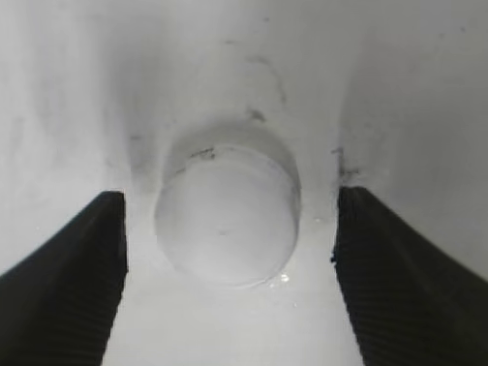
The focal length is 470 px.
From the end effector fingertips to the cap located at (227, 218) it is 0.5 cm.
